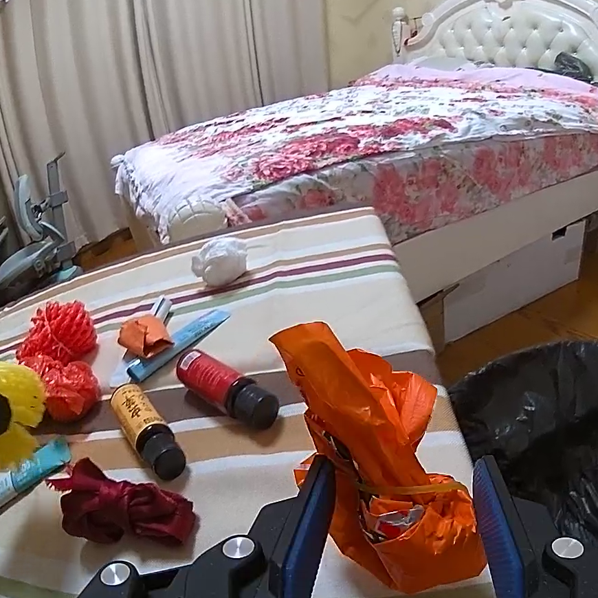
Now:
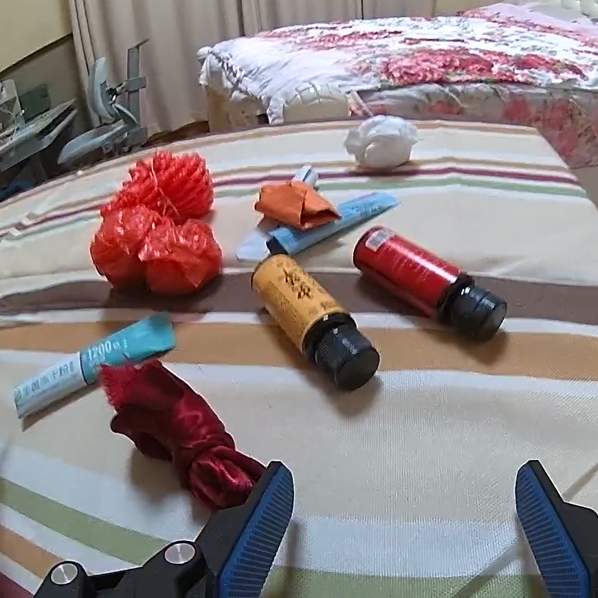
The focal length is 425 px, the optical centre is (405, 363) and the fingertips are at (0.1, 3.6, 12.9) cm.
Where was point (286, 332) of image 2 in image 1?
[130, 442]
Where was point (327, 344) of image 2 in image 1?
[148, 449]
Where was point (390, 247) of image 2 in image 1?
[195, 364]
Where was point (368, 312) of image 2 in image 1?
[188, 418]
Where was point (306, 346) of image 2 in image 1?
[139, 452]
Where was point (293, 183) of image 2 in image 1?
[137, 321]
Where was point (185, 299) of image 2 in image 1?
[76, 423]
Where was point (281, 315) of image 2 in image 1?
[125, 430]
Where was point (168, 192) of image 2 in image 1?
[59, 337]
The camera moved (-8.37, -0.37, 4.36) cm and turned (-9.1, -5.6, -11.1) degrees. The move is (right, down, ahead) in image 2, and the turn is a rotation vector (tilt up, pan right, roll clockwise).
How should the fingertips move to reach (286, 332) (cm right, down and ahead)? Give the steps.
Match in image 1: (130, 442)
Lens distortion: too large to triangulate
Estimated depth ≈ 16.0 cm
Right of the camera = (x - centre x) · depth / focal length = (286 - 405) · 16.0 / 425 = -4.5 cm
Down from the camera = (y - centre y) · depth / focal length = (332 - 363) · 16.0 / 425 = -1.2 cm
From the fingertips = (right, down, depth) - fingertips = (-4.5, -1.2, 16.0) - (0.1, 3.6, 12.9) = (-4.6, -4.8, 3.1) cm
Would the fingertips close on that exact spot? no
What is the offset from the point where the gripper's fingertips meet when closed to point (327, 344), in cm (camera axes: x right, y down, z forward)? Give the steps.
Match in image 1: (148, 449)
Lens distortion: too large to triangulate
Estimated depth ≈ 14.7 cm
Right of the camera = (x - centre x) · depth / focal length = (327 - 405) · 14.7 / 425 = -2.7 cm
Down from the camera = (y - centre y) · depth / focal length = (344 - 363) · 14.7 / 425 = -0.7 cm
From the fingertips = (right, down, depth) - fingertips = (-2.7, -0.7, 14.7) - (0.1, 3.6, 12.9) = (-2.8, -4.3, 1.8) cm
Would the fingertips close on that exact spot? no
